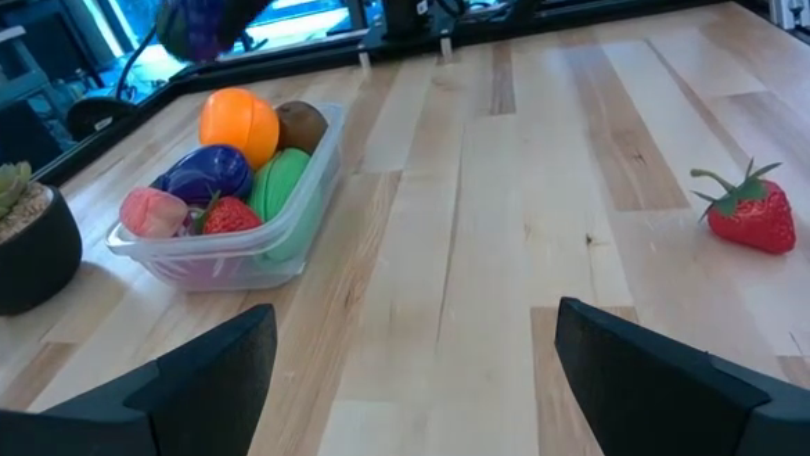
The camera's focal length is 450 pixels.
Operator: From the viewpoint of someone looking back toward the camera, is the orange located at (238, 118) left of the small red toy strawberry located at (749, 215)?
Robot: no
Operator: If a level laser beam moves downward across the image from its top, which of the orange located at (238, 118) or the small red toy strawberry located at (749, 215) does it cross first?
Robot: the orange
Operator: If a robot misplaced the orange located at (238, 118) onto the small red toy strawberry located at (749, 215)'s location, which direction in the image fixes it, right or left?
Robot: left
